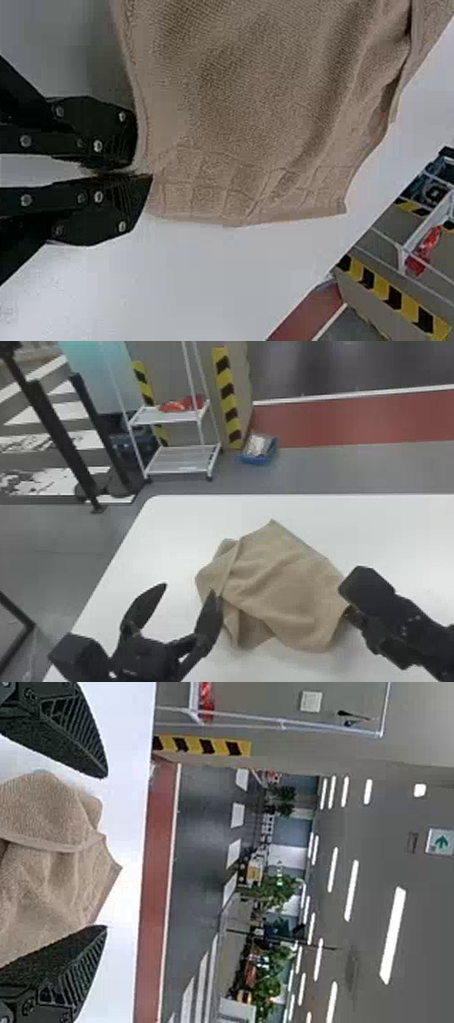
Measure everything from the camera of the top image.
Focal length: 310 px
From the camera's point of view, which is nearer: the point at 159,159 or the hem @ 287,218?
The point at 159,159
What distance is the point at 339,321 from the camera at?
282.1 centimeters
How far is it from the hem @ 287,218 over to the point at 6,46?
26.8 centimeters
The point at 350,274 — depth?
201.6 centimeters
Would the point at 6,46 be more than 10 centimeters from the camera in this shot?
Yes
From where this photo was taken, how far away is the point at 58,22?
17.5 centimeters
